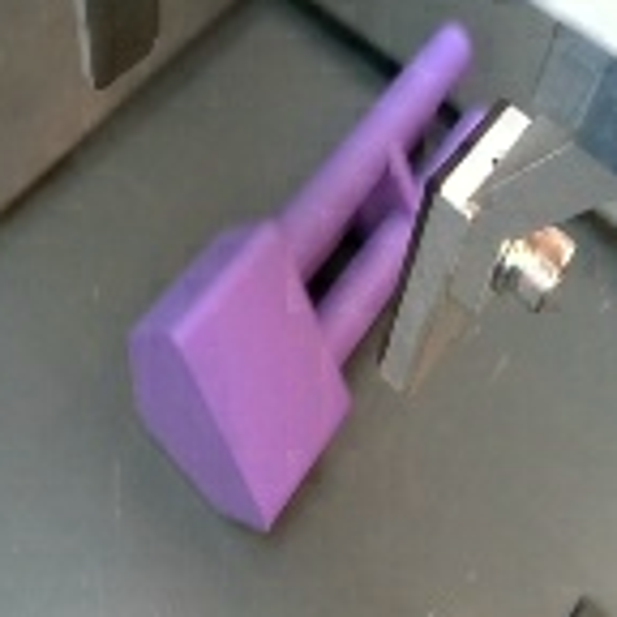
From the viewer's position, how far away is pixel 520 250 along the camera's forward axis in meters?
0.116

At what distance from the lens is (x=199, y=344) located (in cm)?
17.1

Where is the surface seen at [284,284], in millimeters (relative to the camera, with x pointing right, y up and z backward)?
(-7, 5, -190)

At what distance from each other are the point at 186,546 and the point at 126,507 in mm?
21

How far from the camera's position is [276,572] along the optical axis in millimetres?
202

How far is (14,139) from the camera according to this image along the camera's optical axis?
0.787 ft

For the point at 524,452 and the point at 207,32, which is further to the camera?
the point at 207,32

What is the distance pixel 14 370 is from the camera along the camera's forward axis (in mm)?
219

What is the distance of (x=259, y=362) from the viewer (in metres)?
0.184

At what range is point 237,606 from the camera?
0.644ft

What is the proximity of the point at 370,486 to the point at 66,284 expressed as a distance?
0.392 feet

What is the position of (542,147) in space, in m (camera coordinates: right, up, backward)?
(0.034, 0.018, -0.104)

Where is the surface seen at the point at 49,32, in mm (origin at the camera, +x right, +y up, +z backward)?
(-99, 80, -246)

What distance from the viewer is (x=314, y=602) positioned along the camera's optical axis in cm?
20.0

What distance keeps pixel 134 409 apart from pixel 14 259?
0.222 ft

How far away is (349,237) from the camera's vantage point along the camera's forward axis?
258mm

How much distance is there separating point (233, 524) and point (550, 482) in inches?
4.04

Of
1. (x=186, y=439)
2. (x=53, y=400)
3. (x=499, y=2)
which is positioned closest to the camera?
(x=186, y=439)

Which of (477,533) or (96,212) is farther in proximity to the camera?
(96,212)

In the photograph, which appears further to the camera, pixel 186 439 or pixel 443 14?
pixel 443 14

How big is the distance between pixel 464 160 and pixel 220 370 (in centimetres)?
8.4

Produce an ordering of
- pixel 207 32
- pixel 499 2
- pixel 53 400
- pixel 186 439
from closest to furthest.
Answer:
pixel 186 439 < pixel 53 400 < pixel 499 2 < pixel 207 32

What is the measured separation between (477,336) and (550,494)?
4.7 cm
